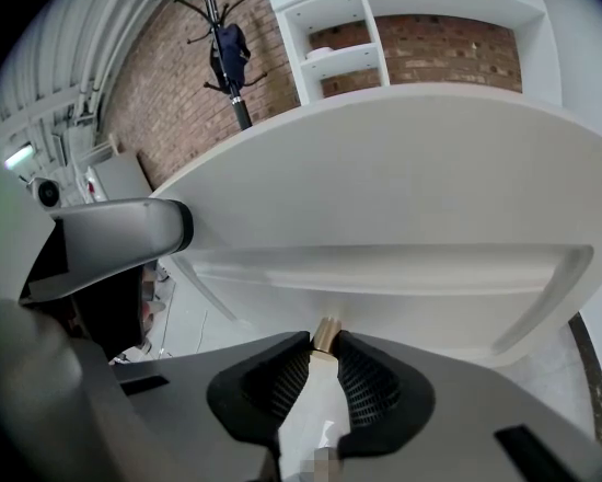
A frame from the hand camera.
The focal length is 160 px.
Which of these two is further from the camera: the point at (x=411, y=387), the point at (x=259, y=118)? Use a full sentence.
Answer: Of the point at (x=411, y=387) and the point at (x=259, y=118), the more remote from the camera is the point at (x=259, y=118).
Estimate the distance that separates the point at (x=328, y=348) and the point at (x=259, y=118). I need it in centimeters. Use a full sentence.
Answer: The point at (x=328, y=348) and the point at (x=259, y=118) sit about 116.0 centimeters from each other.
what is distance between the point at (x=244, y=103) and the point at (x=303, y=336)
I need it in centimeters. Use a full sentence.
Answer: The point at (x=244, y=103) and the point at (x=303, y=336) sit about 82.5 centimeters from each other.
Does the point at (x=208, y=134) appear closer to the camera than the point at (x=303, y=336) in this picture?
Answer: No.
